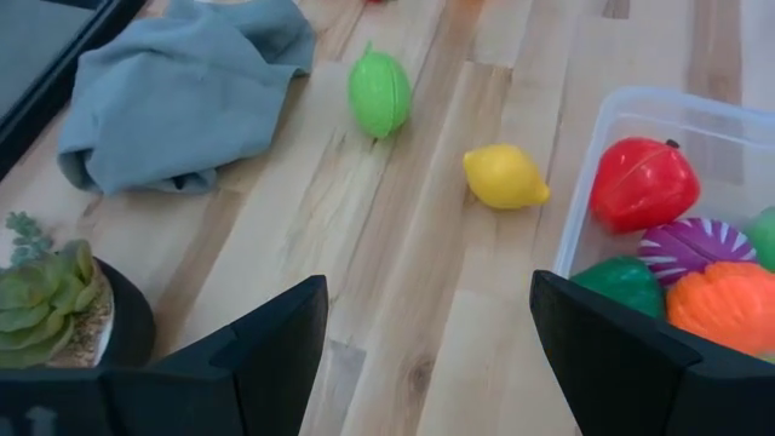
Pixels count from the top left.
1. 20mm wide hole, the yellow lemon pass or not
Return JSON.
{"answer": false}
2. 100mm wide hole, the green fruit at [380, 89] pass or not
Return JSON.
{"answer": true}
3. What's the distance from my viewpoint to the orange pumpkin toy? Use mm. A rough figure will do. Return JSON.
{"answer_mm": 187}
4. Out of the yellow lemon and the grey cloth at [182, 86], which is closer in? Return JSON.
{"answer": "yellow lemon"}
